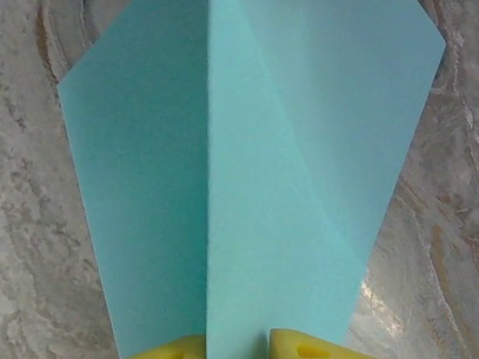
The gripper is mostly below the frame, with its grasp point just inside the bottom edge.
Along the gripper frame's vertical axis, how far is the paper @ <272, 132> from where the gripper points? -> up: 3.5 cm
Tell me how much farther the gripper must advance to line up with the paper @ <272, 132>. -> 3.5 cm
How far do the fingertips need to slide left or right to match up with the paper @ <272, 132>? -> right: 0.8 cm
